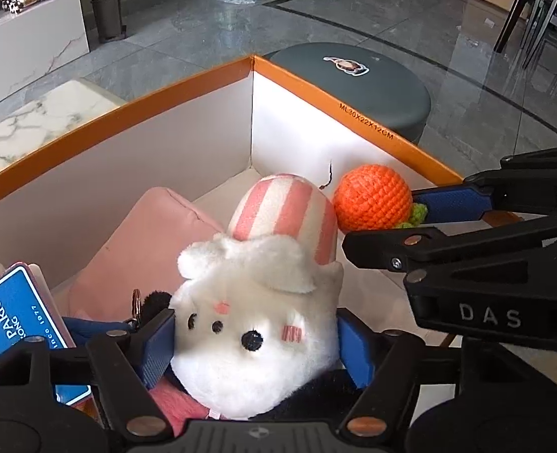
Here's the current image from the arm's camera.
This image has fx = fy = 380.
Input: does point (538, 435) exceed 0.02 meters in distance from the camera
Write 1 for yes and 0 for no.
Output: 1
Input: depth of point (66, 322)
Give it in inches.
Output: Approx. 6.0 inches
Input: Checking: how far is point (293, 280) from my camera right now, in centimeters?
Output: Approx. 13.1 centimeters
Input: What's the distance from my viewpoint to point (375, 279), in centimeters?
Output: Approx. 27.5 centimeters
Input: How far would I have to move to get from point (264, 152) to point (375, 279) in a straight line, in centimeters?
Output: Approx. 13.6 centimeters
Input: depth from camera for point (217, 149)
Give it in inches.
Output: Approx. 11.7 inches
